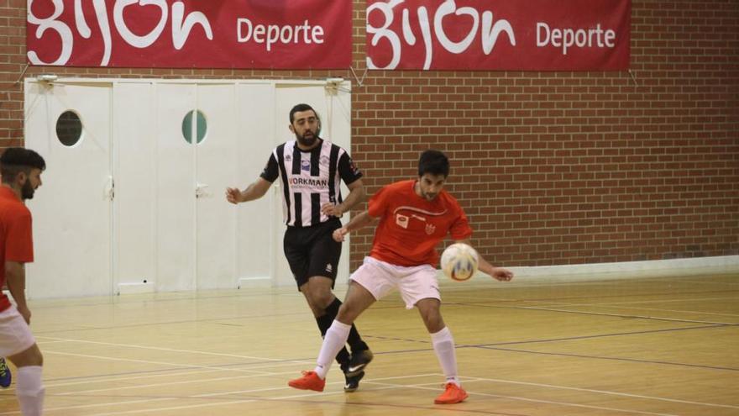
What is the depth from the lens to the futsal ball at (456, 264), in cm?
906.2
